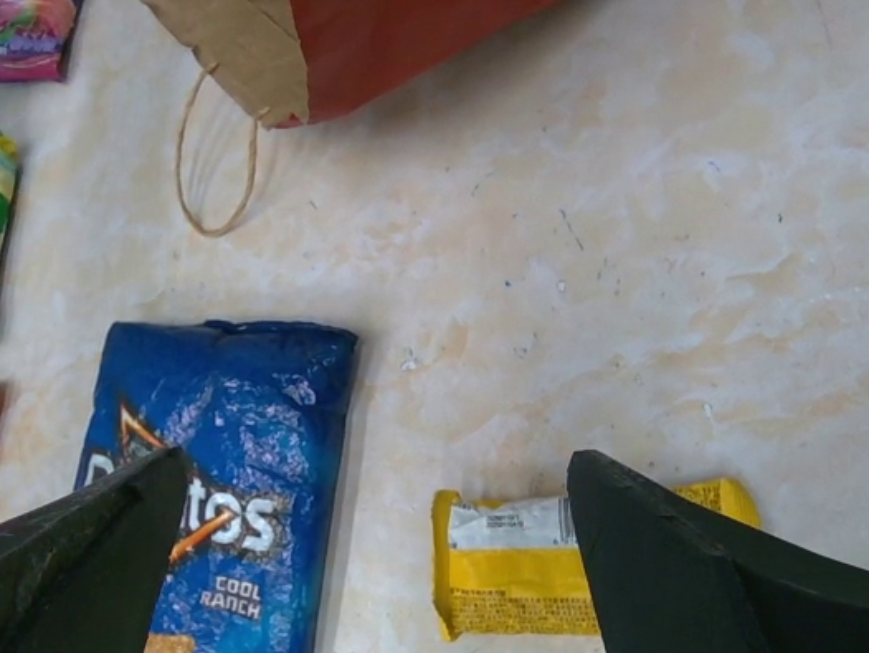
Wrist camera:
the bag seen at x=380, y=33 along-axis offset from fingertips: 0.17 meters
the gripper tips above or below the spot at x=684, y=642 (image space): above
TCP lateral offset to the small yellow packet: right by 0.05 meters
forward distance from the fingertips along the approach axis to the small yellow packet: 0.03 meters
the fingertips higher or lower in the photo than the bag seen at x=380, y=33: lower
